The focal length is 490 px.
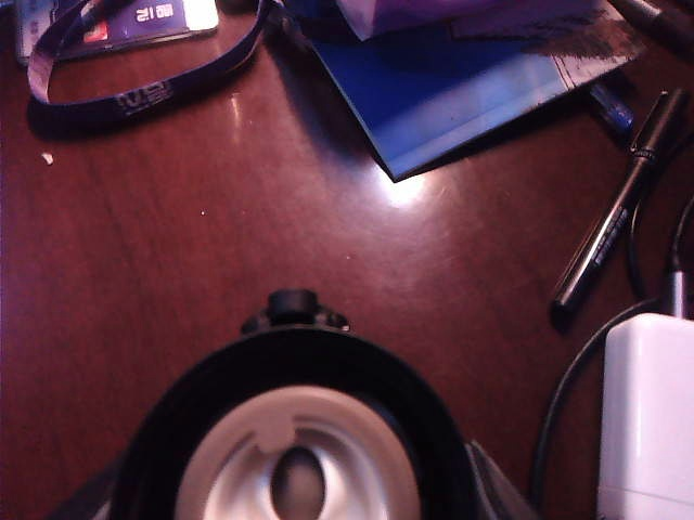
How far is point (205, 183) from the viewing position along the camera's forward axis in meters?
0.234

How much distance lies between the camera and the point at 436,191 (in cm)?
23.4

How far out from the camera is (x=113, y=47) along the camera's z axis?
10.37 inches

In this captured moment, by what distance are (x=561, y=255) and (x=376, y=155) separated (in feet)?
0.319

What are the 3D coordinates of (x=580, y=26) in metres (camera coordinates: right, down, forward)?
(0.116, -0.119, 0.253)

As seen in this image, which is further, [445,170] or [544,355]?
[445,170]

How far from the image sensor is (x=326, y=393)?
88 millimetres

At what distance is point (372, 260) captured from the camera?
0.219 meters

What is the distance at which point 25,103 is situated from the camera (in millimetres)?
252

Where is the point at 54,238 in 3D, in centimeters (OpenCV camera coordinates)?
(-13.3, -0.9, 22.2)

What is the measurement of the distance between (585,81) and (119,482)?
10.10 inches

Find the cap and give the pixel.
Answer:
[294, 432]

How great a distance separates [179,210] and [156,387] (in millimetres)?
80

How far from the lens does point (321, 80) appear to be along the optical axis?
259mm

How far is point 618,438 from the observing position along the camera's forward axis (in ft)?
0.564

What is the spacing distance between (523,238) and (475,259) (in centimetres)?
2.5

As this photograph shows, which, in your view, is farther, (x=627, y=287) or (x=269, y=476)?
(x=627, y=287)

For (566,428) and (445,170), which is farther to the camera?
(445,170)
